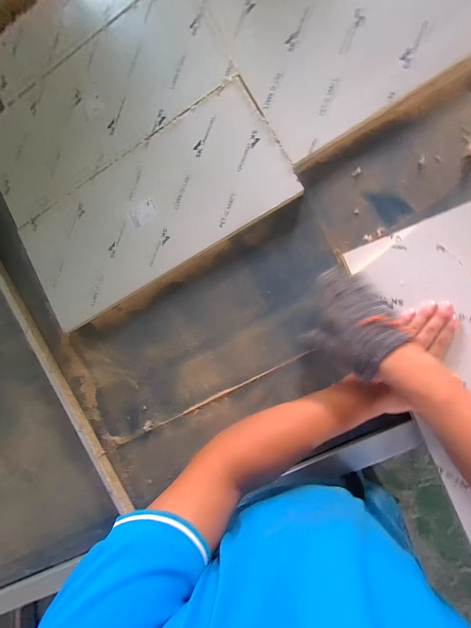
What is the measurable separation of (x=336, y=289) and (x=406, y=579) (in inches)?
13.10

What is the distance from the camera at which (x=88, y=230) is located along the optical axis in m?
0.495

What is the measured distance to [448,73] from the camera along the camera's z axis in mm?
399

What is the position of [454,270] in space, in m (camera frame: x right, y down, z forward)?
(0.328, -0.066, 0.369)

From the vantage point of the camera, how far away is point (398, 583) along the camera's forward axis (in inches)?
8.96

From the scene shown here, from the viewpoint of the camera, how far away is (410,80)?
40.4cm

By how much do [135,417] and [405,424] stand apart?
49.4cm

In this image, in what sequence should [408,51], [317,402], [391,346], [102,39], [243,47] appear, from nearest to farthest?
[391,346], [317,402], [408,51], [243,47], [102,39]

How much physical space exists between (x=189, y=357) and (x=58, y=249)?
354mm

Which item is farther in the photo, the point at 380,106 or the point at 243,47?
the point at 243,47

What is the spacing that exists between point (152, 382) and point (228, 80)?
59.0 centimetres

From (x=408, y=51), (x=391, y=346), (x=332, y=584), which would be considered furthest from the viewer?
(x=408, y=51)

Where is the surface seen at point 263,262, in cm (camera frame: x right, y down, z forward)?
(5.2, -9.4, 45.4)

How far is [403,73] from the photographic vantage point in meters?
0.405

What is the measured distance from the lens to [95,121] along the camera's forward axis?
1.650ft

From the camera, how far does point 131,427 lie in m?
0.512

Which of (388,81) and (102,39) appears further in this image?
(102,39)

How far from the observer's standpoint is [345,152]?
426 mm

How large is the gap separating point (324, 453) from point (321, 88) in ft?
2.068

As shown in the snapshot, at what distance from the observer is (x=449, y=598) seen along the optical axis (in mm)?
1109

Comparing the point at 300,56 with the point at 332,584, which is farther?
the point at 300,56

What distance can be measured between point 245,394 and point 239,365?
5.5 centimetres

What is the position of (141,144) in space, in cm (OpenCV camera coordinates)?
(-18.4, -33.0, 48.0)
